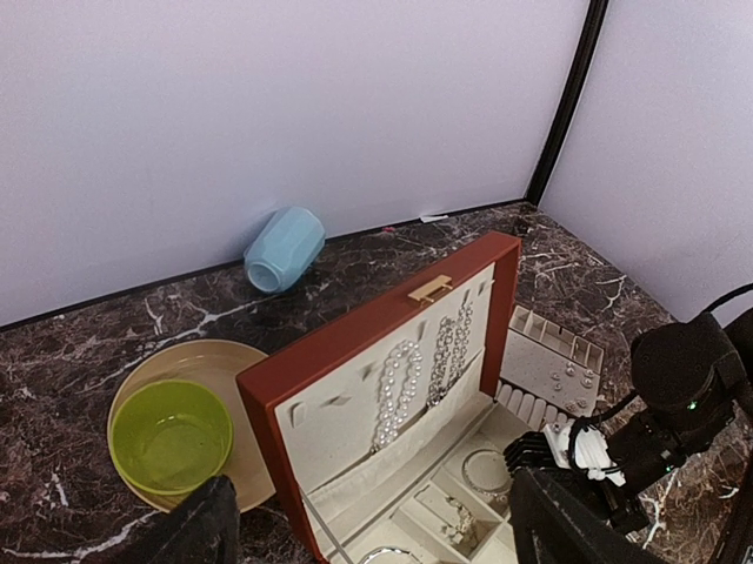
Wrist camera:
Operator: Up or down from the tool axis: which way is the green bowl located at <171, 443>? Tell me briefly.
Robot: Go down.
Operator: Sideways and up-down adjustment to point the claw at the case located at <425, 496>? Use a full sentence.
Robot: You point straight at the case located at <425, 496> after moving 52 mm right and 234 mm down.
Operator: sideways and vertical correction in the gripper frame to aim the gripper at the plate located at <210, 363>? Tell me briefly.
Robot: You'd move 174 mm left and 159 mm down.
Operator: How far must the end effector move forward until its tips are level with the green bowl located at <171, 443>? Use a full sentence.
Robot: The remaining forward travel before the fingers are even with the green bowl is 175 mm.
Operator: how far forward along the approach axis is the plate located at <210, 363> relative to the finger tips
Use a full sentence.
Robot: The axial distance from the jaws to the plate is 277 mm.
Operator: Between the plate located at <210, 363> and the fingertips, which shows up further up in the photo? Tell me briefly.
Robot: The plate located at <210, 363> is further up in the photo.
